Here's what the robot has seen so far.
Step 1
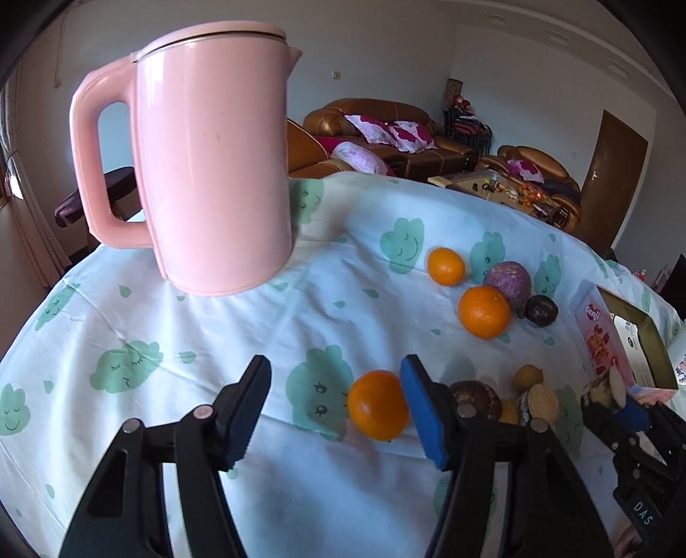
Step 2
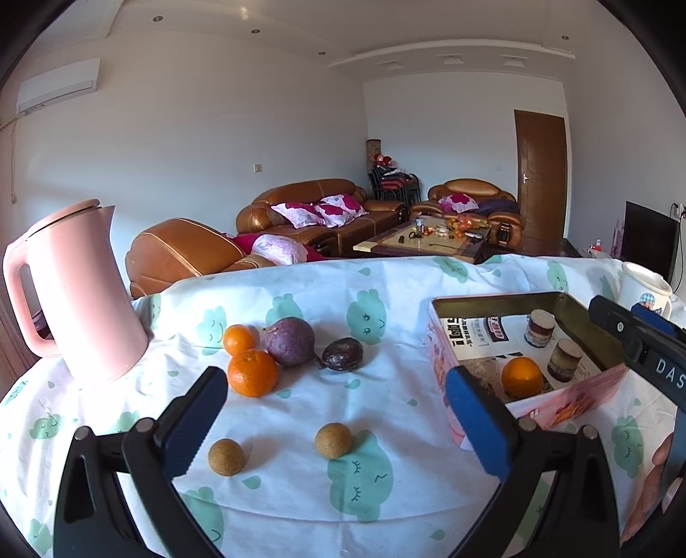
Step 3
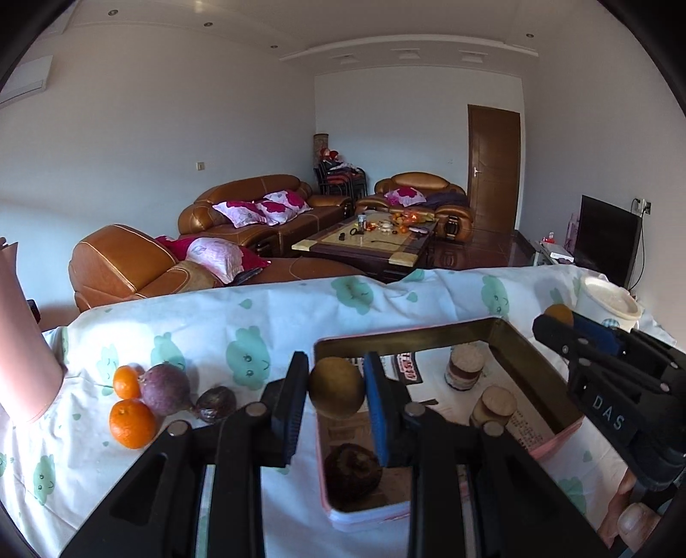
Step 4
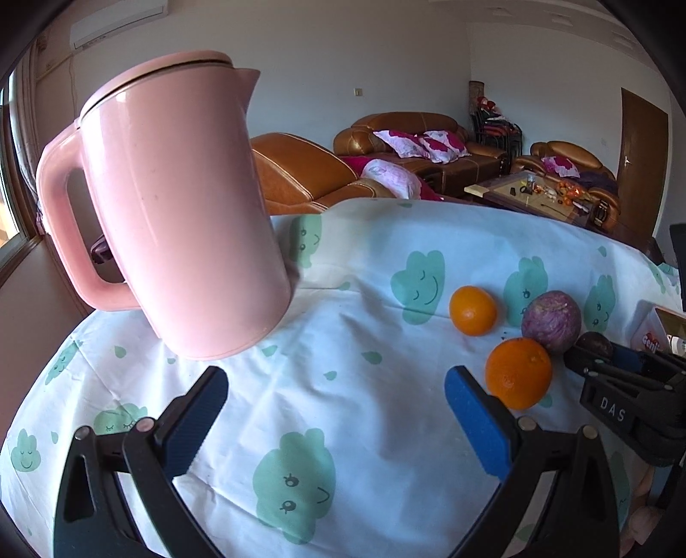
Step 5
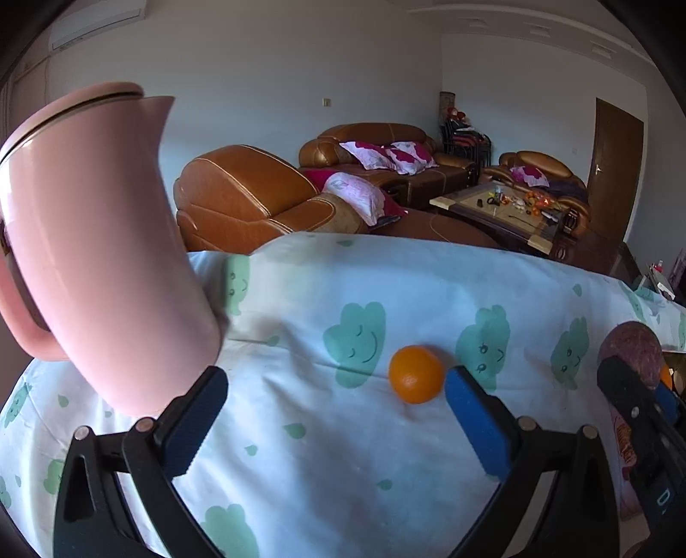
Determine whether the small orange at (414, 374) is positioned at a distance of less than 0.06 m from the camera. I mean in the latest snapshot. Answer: No.
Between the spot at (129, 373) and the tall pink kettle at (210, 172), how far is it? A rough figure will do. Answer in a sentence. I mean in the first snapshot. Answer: The direct distance between the tall pink kettle at (210, 172) and the spot at (129, 373) works out to 0.15 m.
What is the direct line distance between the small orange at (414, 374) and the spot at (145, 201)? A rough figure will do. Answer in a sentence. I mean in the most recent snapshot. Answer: distance from the small orange at (414, 374) to the spot at (145, 201) is roughly 0.19 m
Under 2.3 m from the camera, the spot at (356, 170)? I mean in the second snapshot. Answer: No.
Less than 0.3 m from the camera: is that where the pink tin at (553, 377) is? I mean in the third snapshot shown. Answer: Yes.
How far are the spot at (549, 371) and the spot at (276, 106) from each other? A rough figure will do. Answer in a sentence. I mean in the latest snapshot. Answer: The Euclidean distance from the spot at (549, 371) to the spot at (276, 106) measures 2.48 m.
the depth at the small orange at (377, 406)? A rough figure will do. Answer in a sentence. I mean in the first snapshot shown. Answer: The distance between the camera and the small orange at (377, 406) comes out to 0.13 m.
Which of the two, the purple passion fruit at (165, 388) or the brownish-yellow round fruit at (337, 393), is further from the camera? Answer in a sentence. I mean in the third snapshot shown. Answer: Between the purple passion fruit at (165, 388) and the brownish-yellow round fruit at (337, 393), the greater distance from the camera belongs to the purple passion fruit.
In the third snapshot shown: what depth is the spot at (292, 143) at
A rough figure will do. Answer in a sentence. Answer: Measured from the camera, the spot at (292, 143) is 3.55 m away.
